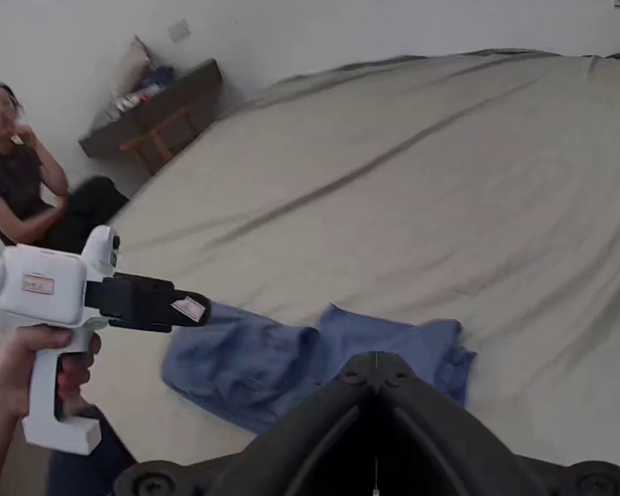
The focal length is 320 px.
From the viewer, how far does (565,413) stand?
21.9 cm

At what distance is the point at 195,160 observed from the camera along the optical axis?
3.569 feet

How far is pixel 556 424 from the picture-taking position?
217mm

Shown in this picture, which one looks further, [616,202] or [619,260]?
[616,202]

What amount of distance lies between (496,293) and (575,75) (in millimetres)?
861

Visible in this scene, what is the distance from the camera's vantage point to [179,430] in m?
0.39

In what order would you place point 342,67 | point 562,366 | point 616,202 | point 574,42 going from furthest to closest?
1. point 342,67
2. point 574,42
3. point 616,202
4. point 562,366

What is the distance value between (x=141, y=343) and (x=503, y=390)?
576mm

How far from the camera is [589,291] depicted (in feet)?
0.92

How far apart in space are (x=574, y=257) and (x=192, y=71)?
1.81 metres

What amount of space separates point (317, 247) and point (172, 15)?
179.5 cm

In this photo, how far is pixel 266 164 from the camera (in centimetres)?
82.4

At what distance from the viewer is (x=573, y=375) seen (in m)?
0.24

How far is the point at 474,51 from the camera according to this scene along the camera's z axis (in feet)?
3.22

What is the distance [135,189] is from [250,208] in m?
1.96

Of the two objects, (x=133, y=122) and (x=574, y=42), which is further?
(x=133, y=122)

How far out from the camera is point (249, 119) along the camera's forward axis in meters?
1.20

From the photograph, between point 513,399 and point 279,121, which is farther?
point 279,121

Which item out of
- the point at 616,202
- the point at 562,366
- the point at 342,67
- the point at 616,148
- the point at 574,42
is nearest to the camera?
the point at 562,366

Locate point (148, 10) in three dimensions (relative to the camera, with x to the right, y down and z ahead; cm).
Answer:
(-106.9, -137.4, 146.7)

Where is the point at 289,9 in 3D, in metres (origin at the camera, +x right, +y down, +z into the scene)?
(-0.144, -1.056, 1.190)

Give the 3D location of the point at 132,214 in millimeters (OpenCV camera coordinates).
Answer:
(-595, -99, 980)

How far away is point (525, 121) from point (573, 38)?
70.8 cm
